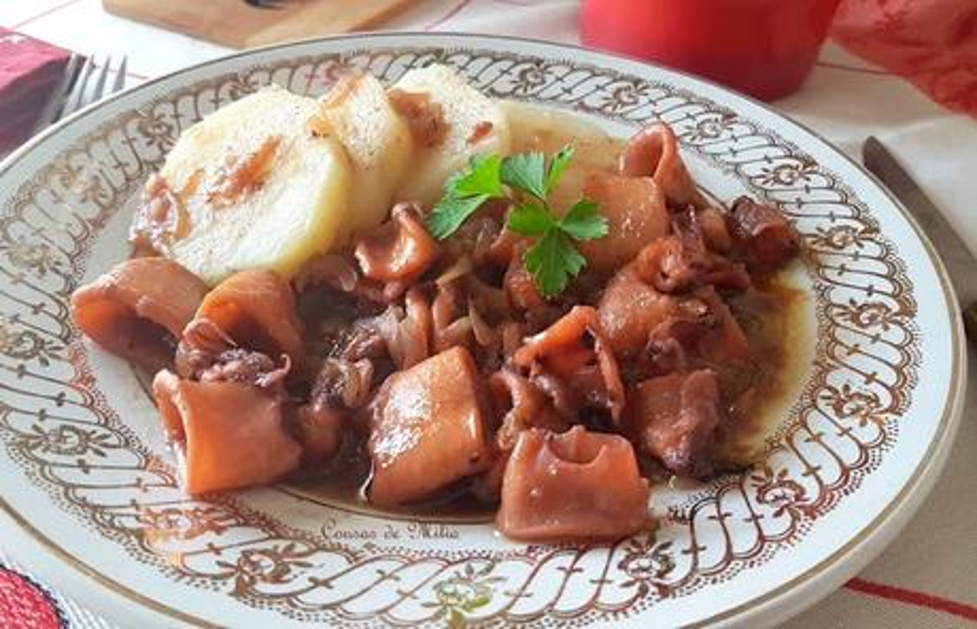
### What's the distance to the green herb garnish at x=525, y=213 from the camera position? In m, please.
0.458 meters.

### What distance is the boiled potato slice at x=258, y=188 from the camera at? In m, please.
0.485 meters.

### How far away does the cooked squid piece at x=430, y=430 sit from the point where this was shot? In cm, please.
42.3 centimeters.

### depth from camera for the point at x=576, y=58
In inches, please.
22.2 inches.

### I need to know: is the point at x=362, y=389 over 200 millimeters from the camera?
Yes.

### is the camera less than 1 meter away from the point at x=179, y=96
Yes.

